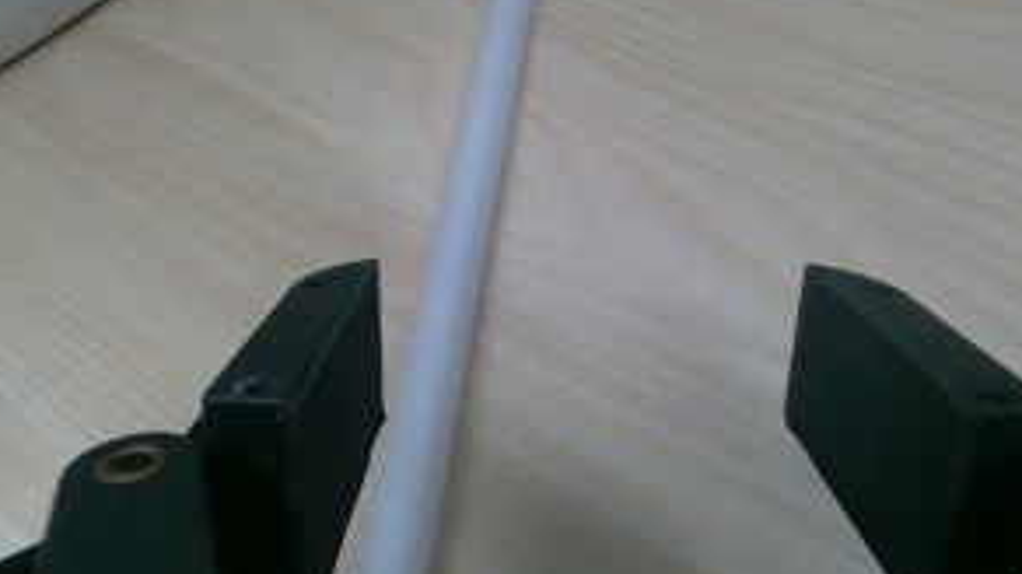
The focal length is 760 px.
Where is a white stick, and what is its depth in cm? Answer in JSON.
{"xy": [404, 568], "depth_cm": 12.4}
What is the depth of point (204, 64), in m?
0.20
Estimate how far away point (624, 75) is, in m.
0.19
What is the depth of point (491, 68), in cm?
18.4
